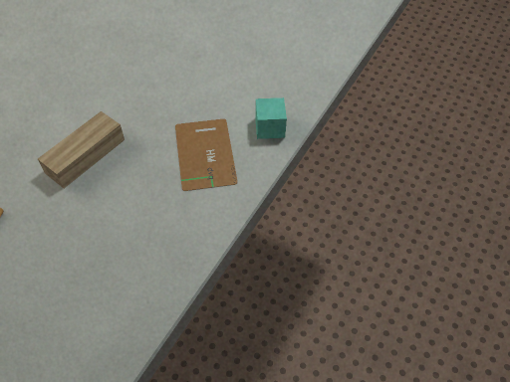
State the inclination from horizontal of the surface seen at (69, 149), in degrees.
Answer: ~0°
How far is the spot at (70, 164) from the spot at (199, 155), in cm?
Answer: ~12.3cm
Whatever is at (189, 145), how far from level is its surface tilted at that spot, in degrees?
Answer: ~0°
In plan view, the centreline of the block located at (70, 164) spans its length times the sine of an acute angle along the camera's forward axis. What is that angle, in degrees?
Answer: ~51°
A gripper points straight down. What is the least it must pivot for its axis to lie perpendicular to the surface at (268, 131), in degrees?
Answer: ~90°
